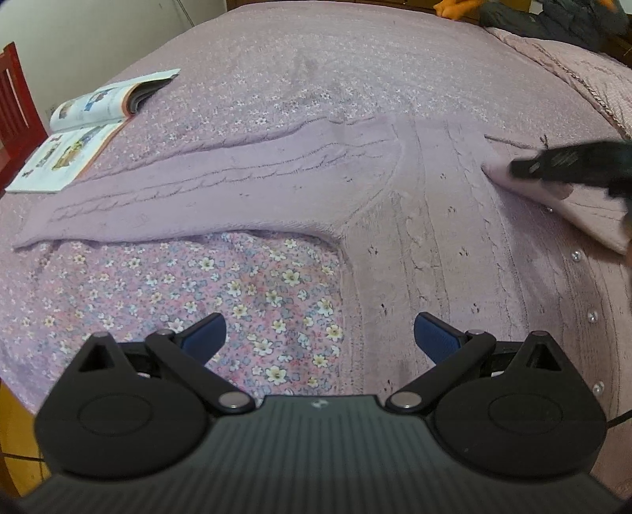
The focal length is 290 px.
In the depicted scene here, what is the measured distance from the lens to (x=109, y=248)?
22.1 centimetres

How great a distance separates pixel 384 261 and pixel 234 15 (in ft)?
3.94

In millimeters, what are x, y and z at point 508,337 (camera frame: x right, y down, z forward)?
(139, 68, 177)

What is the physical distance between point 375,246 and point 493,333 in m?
0.11

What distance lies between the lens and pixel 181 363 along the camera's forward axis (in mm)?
71

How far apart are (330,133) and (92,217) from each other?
28.0 cm

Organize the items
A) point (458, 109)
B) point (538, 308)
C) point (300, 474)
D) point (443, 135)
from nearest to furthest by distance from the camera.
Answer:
point (300, 474), point (538, 308), point (443, 135), point (458, 109)

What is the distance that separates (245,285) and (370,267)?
0.297 ft

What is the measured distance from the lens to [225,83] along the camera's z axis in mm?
403

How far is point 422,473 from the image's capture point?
3.8 centimetres

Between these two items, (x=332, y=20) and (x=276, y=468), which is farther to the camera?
(x=332, y=20)

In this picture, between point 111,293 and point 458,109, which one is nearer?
point 111,293

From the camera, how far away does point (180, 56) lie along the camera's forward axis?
1.777ft

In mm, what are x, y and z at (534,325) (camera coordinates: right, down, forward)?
(168, 63, 180)

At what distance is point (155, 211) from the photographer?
0.25 m

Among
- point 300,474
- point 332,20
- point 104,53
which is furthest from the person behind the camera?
point 104,53

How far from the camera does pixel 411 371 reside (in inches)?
6.60

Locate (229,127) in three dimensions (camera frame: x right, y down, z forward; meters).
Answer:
(-0.109, -0.139, 0.320)

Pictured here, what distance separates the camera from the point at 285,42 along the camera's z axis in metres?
0.54

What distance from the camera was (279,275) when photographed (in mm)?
208

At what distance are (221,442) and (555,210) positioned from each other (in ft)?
1.13

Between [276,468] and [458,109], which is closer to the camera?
[276,468]

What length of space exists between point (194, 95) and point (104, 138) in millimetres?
157
